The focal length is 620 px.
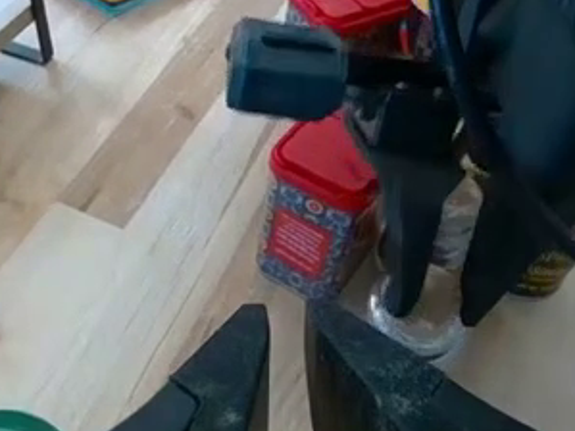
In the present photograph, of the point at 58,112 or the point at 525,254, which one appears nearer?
the point at 525,254

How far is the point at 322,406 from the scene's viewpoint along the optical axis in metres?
0.09

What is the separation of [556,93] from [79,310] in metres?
0.23

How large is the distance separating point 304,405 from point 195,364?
214mm

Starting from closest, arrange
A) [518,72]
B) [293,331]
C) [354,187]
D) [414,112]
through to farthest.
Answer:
1. [518,72]
2. [414,112]
3. [354,187]
4. [293,331]

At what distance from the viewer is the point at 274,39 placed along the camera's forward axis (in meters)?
0.18

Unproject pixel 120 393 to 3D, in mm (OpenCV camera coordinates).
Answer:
(-75, 80, 272)

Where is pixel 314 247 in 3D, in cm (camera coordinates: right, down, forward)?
(1.1, 1.4, 27.9)

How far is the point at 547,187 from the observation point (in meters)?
0.16

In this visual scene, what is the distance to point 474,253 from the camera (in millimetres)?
241

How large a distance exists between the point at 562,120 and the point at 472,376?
0.18 meters

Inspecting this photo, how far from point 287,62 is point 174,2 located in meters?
0.33

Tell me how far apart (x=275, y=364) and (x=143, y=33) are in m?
0.27

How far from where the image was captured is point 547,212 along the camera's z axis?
17.4 cm

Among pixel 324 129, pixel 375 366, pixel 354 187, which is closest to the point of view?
pixel 375 366

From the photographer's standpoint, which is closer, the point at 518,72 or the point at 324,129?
the point at 518,72

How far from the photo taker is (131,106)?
0.39 meters

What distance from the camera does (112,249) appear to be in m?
0.32

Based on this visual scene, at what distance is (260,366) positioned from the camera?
0.262 feet

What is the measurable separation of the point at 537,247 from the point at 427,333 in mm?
56

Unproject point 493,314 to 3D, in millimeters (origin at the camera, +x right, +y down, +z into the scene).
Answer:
(102, 50, 325)

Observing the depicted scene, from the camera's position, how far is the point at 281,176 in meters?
0.26

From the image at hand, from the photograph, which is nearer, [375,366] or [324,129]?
[375,366]
